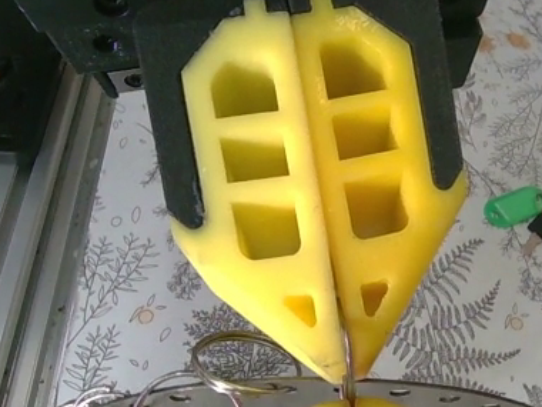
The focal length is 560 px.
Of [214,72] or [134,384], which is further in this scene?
[134,384]

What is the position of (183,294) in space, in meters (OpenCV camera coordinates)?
(-0.046, 0.049, 0.304)

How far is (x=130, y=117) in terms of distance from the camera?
0.38 metres

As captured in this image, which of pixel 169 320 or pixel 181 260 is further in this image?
pixel 181 260

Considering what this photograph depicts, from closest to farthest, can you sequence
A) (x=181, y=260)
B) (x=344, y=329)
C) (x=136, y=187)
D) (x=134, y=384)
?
(x=344, y=329) < (x=134, y=384) < (x=181, y=260) < (x=136, y=187)

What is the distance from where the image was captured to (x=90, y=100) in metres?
0.39

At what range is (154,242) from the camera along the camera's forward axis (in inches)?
12.66

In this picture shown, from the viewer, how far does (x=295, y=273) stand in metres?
0.09

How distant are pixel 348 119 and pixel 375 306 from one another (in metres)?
0.03

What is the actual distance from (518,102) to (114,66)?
363 millimetres

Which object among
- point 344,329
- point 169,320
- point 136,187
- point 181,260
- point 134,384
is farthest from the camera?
point 136,187

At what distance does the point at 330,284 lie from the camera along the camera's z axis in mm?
91

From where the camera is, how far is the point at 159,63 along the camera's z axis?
0.316ft

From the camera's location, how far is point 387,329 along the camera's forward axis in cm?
9.3

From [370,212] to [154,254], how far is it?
0.771 ft

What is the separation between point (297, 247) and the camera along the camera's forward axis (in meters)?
0.10

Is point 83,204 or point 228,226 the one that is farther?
point 83,204

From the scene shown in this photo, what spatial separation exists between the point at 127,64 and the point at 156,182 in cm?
21.6

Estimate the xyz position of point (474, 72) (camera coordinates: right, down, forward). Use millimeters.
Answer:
(162, -105, 430)

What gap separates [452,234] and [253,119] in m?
0.27

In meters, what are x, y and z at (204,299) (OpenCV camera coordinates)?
(-0.034, 0.051, 0.302)

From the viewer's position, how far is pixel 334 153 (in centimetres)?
9.2
